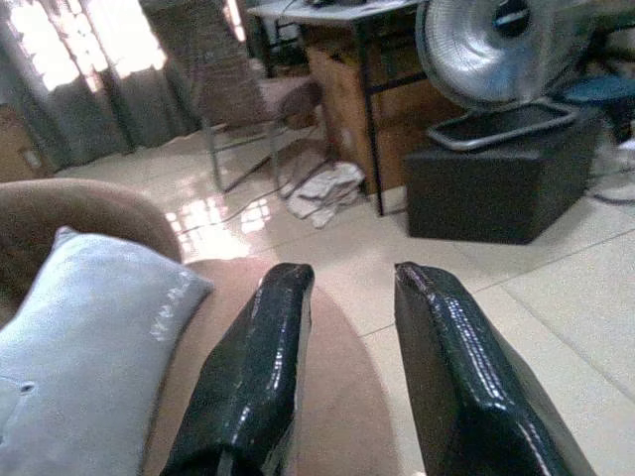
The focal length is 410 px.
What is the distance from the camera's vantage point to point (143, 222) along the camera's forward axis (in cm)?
77.1

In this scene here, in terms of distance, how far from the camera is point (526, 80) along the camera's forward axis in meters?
1.088

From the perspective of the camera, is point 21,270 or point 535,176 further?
point 535,176

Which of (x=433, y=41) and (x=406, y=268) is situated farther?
(x=433, y=41)

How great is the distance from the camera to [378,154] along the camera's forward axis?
1.367m

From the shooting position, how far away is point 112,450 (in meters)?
0.468

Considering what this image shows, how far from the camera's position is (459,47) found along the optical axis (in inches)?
42.17

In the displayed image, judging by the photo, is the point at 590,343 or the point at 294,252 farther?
the point at 294,252

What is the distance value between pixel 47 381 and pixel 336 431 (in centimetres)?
34.0

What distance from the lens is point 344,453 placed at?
47.9 cm

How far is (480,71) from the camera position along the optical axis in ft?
3.540

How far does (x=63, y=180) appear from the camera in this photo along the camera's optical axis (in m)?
0.735

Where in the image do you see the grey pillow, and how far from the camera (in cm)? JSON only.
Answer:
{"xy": [80, 347], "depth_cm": 50.2}

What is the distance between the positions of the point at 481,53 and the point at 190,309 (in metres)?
0.966

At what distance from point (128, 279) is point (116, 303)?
0.164 ft

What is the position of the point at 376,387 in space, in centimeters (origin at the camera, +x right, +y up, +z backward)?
(7.9, -20.3, -56.2)

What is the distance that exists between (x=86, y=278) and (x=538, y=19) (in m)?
1.150

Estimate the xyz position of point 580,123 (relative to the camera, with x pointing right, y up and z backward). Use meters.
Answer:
(0.739, 0.331, -1.140)
